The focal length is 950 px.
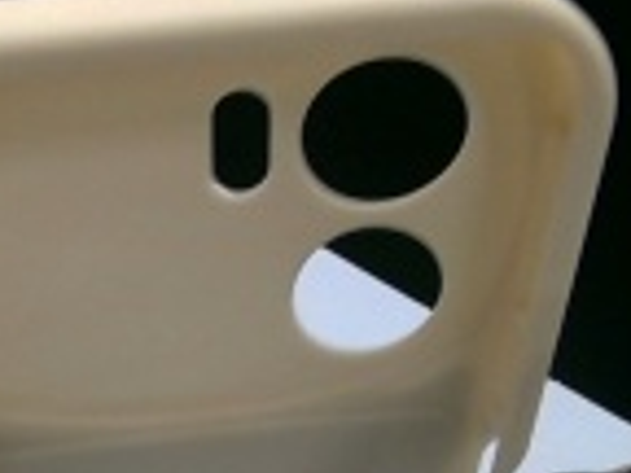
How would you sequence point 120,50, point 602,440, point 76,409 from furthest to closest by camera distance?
point 602,440 → point 76,409 → point 120,50

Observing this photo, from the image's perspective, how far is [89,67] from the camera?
0.293 feet

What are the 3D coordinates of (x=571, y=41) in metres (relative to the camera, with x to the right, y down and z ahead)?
(0.023, -0.018, 0.098)

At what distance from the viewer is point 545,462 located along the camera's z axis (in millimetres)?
447

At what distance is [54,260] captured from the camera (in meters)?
0.102

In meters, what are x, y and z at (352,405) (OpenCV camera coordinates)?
(0.004, 0.022, 0.126)

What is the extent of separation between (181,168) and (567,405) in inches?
16.68

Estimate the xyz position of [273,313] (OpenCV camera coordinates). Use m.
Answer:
(-0.005, 0.009, 0.116)

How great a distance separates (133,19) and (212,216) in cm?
2.6

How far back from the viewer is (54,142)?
9.5 cm

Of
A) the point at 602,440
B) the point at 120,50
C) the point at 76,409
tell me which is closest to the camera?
the point at 120,50

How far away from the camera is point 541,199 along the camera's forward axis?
0.112 metres

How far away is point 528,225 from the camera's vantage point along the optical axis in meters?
0.115

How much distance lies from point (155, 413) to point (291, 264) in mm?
26

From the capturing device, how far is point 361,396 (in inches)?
4.94

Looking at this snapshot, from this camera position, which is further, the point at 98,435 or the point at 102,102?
the point at 98,435

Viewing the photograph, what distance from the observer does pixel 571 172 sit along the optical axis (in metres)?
0.108

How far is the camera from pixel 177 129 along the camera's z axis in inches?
3.89

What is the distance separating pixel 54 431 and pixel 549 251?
0.203 ft

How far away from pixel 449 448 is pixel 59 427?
0.053m

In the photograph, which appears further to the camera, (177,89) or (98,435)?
(98,435)

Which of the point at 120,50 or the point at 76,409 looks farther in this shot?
the point at 76,409

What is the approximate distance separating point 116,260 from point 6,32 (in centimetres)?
3.0
